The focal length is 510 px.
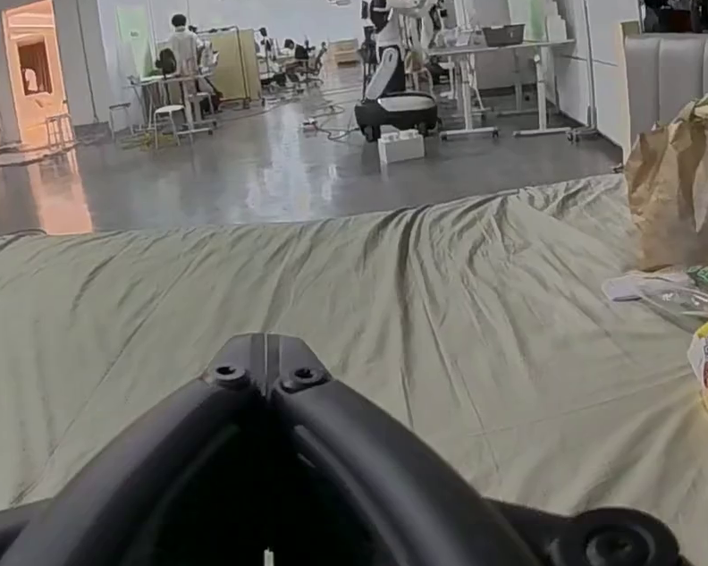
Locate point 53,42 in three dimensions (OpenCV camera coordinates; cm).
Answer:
(-447.1, -336.6, 597.5)

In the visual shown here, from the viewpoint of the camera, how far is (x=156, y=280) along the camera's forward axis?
0.977 m

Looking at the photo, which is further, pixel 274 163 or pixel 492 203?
pixel 274 163

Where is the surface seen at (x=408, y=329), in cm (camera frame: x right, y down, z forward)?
(8.0, 7.0, 75.9)

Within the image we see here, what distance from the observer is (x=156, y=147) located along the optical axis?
524.8 cm

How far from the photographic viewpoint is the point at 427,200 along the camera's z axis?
2.782 metres

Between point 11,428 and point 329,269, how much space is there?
0.609 meters

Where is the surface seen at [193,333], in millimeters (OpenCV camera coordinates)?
(-247, 88, 782)

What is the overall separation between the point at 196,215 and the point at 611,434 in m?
2.925

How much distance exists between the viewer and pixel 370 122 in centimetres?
415.2

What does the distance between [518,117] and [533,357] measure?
426.1cm

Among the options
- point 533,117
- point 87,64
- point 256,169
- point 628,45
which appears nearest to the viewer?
point 628,45

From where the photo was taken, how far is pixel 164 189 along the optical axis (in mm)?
3721

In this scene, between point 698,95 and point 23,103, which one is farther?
point 23,103

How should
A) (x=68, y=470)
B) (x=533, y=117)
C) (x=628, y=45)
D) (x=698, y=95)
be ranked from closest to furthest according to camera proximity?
1. (x=68, y=470)
2. (x=698, y=95)
3. (x=628, y=45)
4. (x=533, y=117)

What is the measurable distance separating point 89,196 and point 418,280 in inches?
142.27

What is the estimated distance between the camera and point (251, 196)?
3.328 m

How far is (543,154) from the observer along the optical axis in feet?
10.741

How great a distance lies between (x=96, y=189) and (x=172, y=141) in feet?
5.932

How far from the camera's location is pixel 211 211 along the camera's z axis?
10.105ft

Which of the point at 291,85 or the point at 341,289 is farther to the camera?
the point at 291,85

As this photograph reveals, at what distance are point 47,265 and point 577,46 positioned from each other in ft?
12.143

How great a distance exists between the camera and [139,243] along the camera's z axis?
1.172 meters
